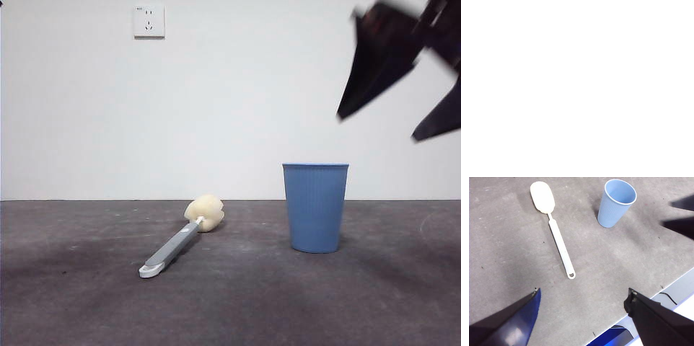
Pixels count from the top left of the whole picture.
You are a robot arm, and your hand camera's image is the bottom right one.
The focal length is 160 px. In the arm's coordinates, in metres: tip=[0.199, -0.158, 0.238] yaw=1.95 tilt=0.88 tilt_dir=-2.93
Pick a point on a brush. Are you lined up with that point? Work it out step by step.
Brush: pixel (554, 226)
Where the gripper would land, going straight down: (562, 328)
Offset right in the image ≈ -0.039 m
Offset up in the image ≈ 0.237 m
Image right, in the arm's axes = (cos(yaw), sin(yaw)) = (cos(1.95), sin(1.95)) = (-0.370, 0.929)
Image up, in the arm's axes = (-sin(yaw), cos(yaw)) = (-0.929, -0.370)
Move = offset right × image right + offset up × image up = -0.039 × (-0.370, 0.929) + 0.237 × (-0.929, -0.370) = (-0.206, -0.124) m
Target = tip + move = (0.199, -0.158) + (-0.206, -0.124) = (-0.007, -0.282) m
Length of the move = √((-0.206)² + (-0.124)²) = 0.240 m
Lined up (within 0.02 m)? 0.240 ≥ 0.02, so no
